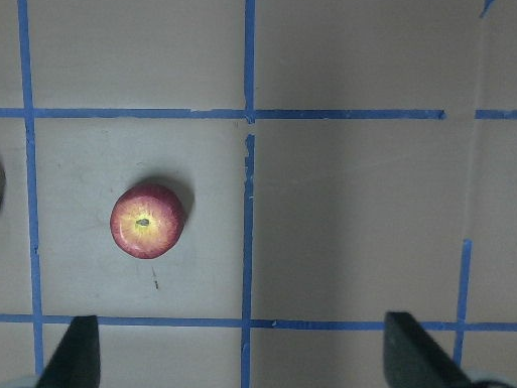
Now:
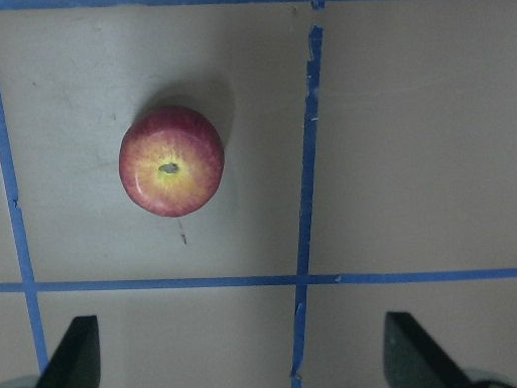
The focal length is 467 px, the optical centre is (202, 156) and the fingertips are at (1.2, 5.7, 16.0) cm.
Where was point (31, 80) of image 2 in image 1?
[57, 163]
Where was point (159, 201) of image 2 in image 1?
[135, 244]
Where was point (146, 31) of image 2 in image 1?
[137, 134]
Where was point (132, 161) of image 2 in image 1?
[118, 216]
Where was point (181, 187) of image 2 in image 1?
[150, 235]
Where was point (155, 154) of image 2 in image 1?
[134, 212]
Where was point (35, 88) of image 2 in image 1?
[60, 168]
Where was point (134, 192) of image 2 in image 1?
[118, 238]
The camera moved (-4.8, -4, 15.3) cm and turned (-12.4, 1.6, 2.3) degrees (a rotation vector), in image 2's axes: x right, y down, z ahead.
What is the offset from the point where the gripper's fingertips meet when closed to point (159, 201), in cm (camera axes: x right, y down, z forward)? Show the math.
Same point in image 1: (135, 244)
Lens distortion: small
Without the rotation = (135, 244) rotated by (12.4, -1.6, -2.3) degrees = (124, 145)
Shift in y = 145 - 201 = -56 px
Pixels from centre = 145 - 156 = -11 px
Depth = (focal length × move down - pixels from centre × move ahead) / shift = (467 × (-4) - (-11) × 15.3) / (-56) = (-1868 - (-168.3)) / (-56) = -1699.7 / (-56) = 30.4 cm
Right of the camera = (x - centre x) × depth / focal length = (159 - 202) × 30.4 / 467 = -2.8 cm
Down from the camera = (y - centre y) × depth / focal length = (201 - 156) × 30.4 / 467 = 2.9 cm
From the fingertips = (right, down, depth) - fingertips = (-2.8, 2.9, 30.4) - (1.2, 5.7, 16.0) = (-4.0, -2.8, 14.4) cm
Between the fingers? no
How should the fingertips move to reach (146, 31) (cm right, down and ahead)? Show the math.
Same point in image 1: (137, 134)
Lens distortion: small
Without the rotation = (137, 134) rotated by (12.4, -1.6, -2.3) degrees = (118, 33)
Shift in x = 118 - 146 = -28 px
Pixels from centre = 118 - 202 = -84 px
Depth = (focal length × move right - pixels from centre × move ahead) / shift = (467 × (-4.8) - (-84) × 15.3) / (-28) = (-2241.6 - (-1285.2)) / (-28) = -956.4 / (-28) = 34.2 cm
Right of the camera = (x - centre x) × depth / focal length = (146 - 202) × 34.2 / 467 = -4.1 cm
Down from the camera = (y - centre y) × depth / focal length = (31 - 156) × 34.2 / 467 = -9.2 cm
From the fingertips = (right, down, depth) - fingertips = (-4.1, -9.2, 34.2) - (1.2, 5.7, 16.0) = (-5.3, -14.9, 18.2) cm
Between the fingers? no
